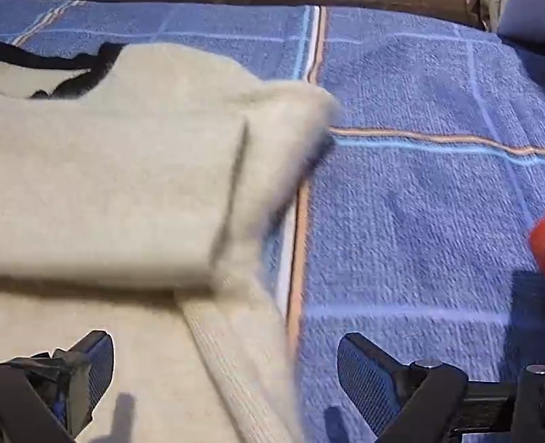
foreground pick, the surface at (109, 427) vs the surface at (337, 292)	The surface at (109, 427).
the surface at (417, 20)-the surface at (415, 309) closer to camera	The surface at (415, 309).
proximity winner the surface at (221, 238) vs the surface at (287, 100)	The surface at (221, 238).
the surface at (267, 49) depth	44 centimetres.
range the surface at (221, 238) to the surface at (417, 20)	37 centimetres.
3D distance between the surface at (337, 292) and the surface at (109, 427)	12 centimetres.
